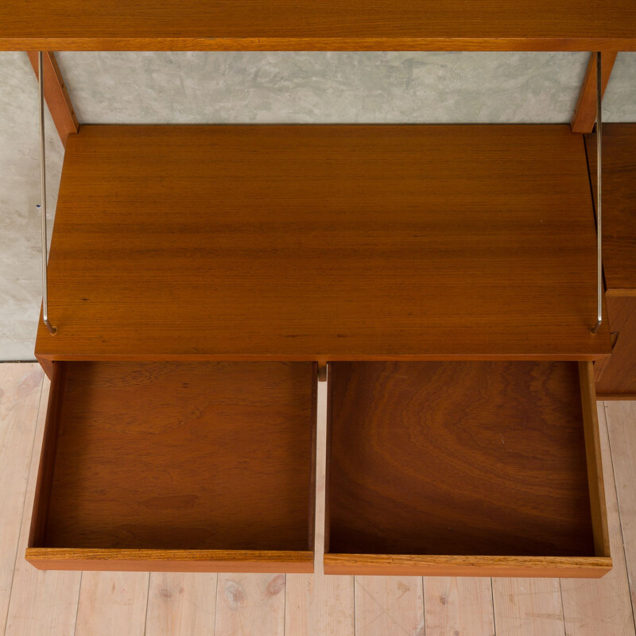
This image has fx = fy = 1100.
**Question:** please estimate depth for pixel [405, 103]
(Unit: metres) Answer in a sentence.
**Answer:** It's roughly 1.61 m from the lens.

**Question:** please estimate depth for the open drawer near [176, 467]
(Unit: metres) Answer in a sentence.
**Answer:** It's roughly 1.52 m from the lens.

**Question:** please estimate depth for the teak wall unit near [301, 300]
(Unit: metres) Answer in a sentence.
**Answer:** It's roughly 1.50 m from the lens.

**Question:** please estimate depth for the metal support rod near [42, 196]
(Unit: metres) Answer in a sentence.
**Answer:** It's roughly 1.45 m from the lens.

